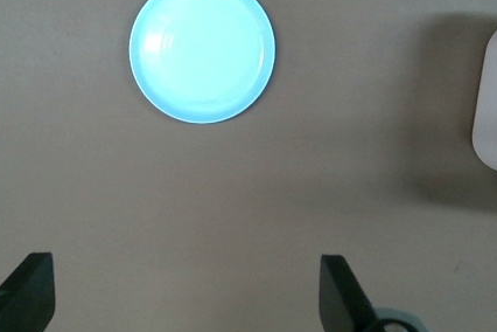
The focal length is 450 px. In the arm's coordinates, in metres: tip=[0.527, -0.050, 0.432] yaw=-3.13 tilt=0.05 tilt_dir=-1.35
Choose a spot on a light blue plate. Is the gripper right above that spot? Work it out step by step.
Light blue plate: at (202, 48)
Where the gripper would land: (211, 143)
Error right in the picture ~ -0.010 m
Error up in the picture ~ 0.125 m
Picture right, in the arm's axes = (cos(yaw), sin(yaw)) = (cos(-3.13), sin(-3.13)) = (-1.000, -0.012)
Picture up, in the arm's axes = (-sin(yaw), cos(yaw)) = (0.012, -1.000)
Move = error right * picture right + error up * picture up = -0.010 * (-1.000, -0.012) + 0.125 * (0.012, -1.000) = (0.011, -0.125) m
New position = tip + move = (0.527, -0.050) + (0.011, -0.125) = (0.538, -0.175) m
Distance to move = sqrt(0.011**2 + (-0.125)**2) = 0.125 m
Lined up (within 0.02 m)? 0.125 >= 0.02, so no
